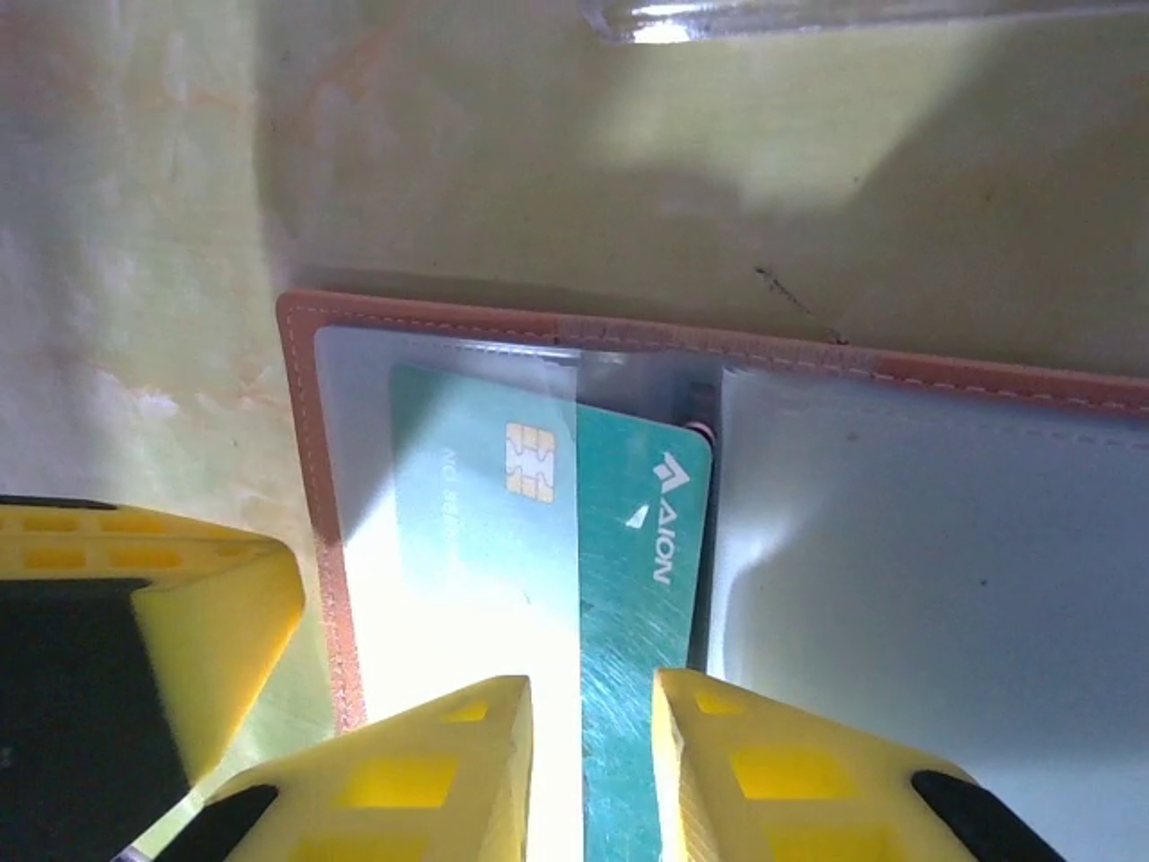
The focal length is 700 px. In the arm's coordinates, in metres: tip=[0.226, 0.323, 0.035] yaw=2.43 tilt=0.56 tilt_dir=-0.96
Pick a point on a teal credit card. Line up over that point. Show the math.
Teal credit card: at (638, 541)
Going straight down, the gripper lands at: (644, 647)
Error right in the picture ≈ -0.001 m
Error up in the picture ≈ 0.018 m
Picture right, in the arm's axes = (cos(yaw), sin(yaw)) = (cos(2.43), sin(2.43)) = (-0.757, 0.653)
Picture up, in the arm's axes = (-sin(yaw), cos(yaw)) = (-0.653, -0.757)
Move = error right * picture right + error up * picture up = -0.001 * (-0.757, 0.653) + 0.018 * (-0.653, -0.757) = (-0.011, -0.014) m
Goal = tip + move = (0.226, 0.323) + (-0.011, -0.014) = (0.215, 0.309) m
Length of the move = sqrt((-0.011)^2 + (-0.014)^2) = 0.018 m
Lined up to begin with (within 0.02 m)? 0.018 < 0.02, so yes
